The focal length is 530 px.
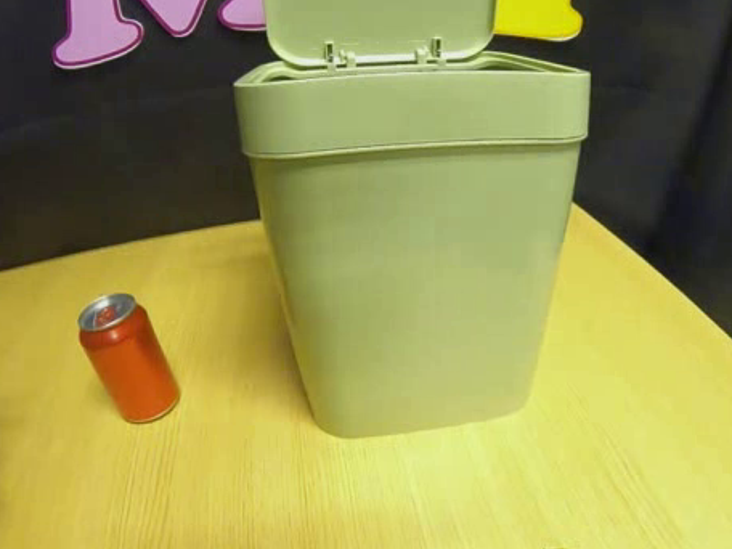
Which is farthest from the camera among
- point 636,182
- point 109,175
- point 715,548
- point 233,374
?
point 636,182

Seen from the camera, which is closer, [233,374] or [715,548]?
[715,548]

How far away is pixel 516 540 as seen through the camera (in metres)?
0.289

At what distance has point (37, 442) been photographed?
40.3cm

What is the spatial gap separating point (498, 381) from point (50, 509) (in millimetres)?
392

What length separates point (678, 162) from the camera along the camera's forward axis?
73.4cm

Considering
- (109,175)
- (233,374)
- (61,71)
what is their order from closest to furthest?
(233,374)
(61,71)
(109,175)

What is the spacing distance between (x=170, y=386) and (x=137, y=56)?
0.452 meters

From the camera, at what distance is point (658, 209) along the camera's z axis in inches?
31.52

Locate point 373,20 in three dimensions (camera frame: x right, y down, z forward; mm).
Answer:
(1, -248, 393)

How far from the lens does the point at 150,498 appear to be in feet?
1.128

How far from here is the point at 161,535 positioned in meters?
0.312

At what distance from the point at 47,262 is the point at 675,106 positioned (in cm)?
104.7

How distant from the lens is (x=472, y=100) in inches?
9.89

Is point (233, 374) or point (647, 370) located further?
point (233, 374)

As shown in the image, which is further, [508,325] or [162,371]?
[162,371]

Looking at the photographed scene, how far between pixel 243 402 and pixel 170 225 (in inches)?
16.39

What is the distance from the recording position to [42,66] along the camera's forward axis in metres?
0.518

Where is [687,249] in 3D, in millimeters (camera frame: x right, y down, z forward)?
(556, -69, 779)

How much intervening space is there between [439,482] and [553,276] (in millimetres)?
184

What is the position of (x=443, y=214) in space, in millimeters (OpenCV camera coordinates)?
(43, -39, 289)

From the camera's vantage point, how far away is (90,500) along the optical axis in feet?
1.123

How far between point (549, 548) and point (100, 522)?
33.7 cm
